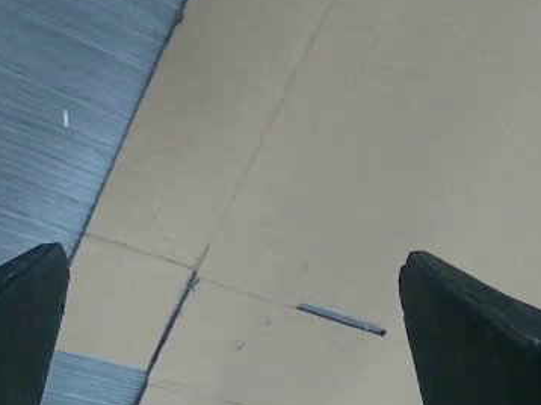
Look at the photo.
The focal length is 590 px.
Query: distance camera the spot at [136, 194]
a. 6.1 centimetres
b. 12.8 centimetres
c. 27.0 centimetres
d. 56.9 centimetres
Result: c
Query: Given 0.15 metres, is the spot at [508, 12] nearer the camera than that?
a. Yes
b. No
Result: b
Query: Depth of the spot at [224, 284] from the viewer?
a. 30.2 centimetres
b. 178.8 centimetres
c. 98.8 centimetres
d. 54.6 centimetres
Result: a
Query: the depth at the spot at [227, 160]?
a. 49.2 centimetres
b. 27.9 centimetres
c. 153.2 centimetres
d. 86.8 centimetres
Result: b
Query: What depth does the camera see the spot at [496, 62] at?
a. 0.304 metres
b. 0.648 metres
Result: a
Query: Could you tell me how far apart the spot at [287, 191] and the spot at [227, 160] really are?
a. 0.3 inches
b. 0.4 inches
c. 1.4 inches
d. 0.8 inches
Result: c
